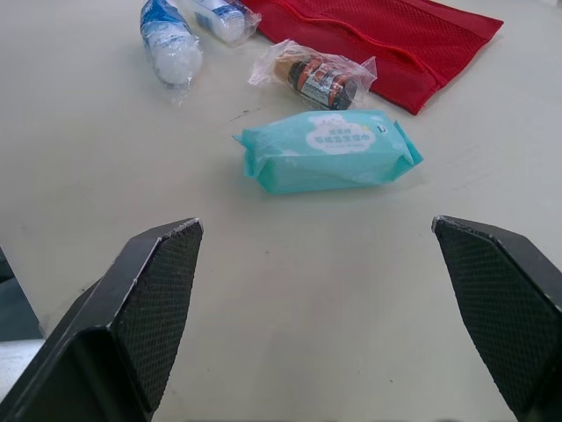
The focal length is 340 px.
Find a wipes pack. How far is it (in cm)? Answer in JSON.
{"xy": [327, 152], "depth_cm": 19.5}
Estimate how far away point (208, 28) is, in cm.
31.1
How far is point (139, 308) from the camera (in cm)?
6.3
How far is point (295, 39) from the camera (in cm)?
30.3
